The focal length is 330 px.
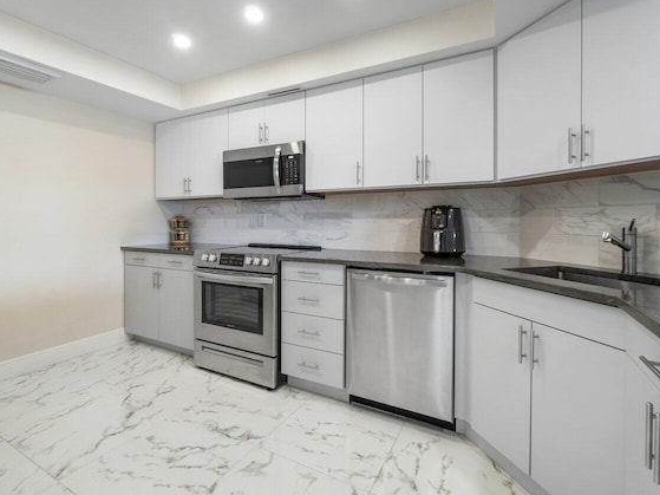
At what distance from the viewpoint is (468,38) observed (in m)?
2.01

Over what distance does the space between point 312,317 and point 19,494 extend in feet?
5.36

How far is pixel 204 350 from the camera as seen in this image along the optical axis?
2.74 m

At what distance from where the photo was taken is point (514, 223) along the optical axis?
235 cm

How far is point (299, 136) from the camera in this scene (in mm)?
2708

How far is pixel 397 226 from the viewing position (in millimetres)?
2718

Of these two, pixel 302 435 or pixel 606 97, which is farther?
pixel 302 435

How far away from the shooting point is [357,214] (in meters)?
2.89

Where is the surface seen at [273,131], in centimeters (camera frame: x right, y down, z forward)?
(-48, -98, 283)

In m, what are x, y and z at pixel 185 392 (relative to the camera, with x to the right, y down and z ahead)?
(-1.03, 1.03, 2.37)

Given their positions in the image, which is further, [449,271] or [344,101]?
[344,101]

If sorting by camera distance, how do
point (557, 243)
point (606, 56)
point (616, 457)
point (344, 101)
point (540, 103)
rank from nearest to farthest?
point (616, 457) → point (606, 56) → point (540, 103) → point (557, 243) → point (344, 101)

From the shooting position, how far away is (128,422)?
2.00 metres

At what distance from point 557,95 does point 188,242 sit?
339 centimetres

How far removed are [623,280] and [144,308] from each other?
3.62 metres

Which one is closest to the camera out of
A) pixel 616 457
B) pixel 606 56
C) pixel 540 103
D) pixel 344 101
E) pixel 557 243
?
pixel 616 457

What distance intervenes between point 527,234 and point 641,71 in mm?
1106

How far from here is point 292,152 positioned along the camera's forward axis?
2680mm

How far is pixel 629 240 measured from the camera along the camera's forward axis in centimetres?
167

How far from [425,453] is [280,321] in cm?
123

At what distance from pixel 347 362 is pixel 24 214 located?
9.14 ft

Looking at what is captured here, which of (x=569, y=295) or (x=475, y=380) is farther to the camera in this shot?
(x=475, y=380)

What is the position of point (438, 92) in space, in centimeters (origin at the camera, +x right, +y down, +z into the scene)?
(72, -102, 221)
